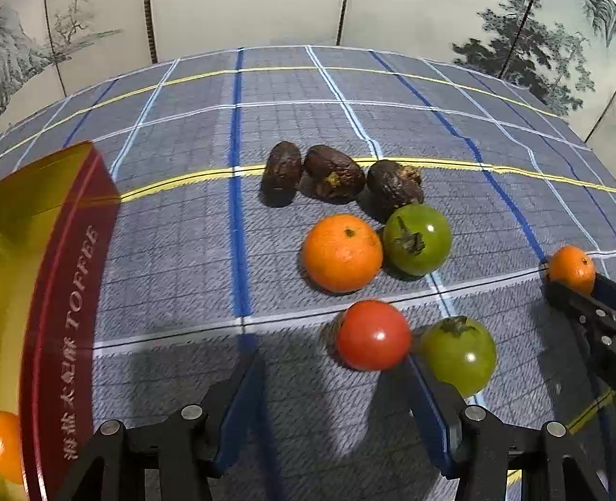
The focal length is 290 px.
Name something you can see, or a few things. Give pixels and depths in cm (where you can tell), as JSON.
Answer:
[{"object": "orange fruit", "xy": [4, 444]}, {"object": "green tomato", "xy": [460, 355], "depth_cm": 9.6}, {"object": "open red-and-gold tin", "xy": [65, 299]}, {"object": "red tomato", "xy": [373, 335], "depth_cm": 10.5}]

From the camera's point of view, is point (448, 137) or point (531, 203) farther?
point (448, 137)

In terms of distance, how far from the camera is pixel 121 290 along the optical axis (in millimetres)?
138

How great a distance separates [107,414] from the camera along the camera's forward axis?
100 mm

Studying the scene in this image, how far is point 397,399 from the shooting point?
0.114 m

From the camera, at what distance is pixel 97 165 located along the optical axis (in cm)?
14.1

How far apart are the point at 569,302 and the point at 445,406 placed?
0.136 meters

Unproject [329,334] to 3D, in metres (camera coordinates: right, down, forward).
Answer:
(0.010, 0.039, 0.131)

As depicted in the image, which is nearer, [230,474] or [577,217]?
[230,474]

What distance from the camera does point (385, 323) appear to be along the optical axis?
10.7 centimetres

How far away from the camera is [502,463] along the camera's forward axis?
44 millimetres

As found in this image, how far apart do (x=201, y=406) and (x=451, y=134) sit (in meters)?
0.298

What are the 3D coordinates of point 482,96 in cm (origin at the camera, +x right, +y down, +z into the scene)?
(26.3, -25.0, 35.2)

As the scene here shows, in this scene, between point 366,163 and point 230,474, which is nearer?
point 230,474

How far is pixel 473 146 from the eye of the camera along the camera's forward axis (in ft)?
0.799

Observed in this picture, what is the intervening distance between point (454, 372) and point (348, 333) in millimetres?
45

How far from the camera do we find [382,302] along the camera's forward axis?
11.6 cm

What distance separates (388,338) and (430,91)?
1.143ft
